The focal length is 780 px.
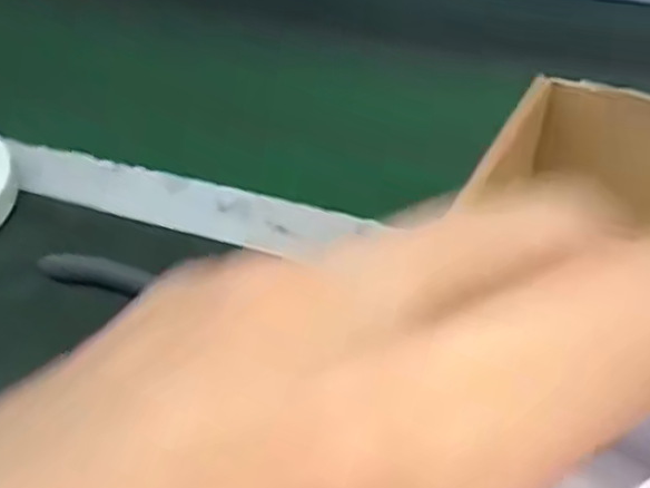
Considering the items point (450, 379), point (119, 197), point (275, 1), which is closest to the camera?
point (450, 379)

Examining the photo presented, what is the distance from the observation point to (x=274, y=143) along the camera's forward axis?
2.672 ft

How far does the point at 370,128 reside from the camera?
0.872 m

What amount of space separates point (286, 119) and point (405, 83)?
155 mm

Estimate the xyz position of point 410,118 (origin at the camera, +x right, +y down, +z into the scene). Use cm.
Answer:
(9.5, -14.1, 88.5)

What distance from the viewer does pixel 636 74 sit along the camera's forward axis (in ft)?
2.973

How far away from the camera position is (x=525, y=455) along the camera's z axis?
3.02 inches

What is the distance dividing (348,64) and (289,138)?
0.336 feet

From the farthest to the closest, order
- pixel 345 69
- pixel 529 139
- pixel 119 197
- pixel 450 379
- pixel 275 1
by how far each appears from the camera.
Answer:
pixel 345 69
pixel 275 1
pixel 119 197
pixel 529 139
pixel 450 379

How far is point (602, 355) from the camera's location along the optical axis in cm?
8.4

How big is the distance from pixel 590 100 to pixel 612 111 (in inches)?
0.40

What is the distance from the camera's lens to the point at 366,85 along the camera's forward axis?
0.853m

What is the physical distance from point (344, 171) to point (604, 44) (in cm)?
32.5

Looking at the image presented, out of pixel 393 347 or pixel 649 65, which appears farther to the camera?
pixel 649 65

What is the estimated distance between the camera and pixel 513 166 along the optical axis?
0.989 ft

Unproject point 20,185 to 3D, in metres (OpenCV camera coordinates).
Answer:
(-0.151, -0.029, 0.376)

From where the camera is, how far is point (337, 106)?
0.839 meters

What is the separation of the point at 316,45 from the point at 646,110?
20.08 inches

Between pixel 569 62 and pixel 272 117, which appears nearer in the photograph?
pixel 272 117

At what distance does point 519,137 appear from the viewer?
30.5 centimetres

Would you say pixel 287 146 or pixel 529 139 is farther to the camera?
pixel 287 146

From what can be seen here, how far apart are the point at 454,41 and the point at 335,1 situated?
159mm

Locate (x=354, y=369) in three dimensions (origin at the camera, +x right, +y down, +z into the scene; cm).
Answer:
(0.3, 1.2, 7.8)
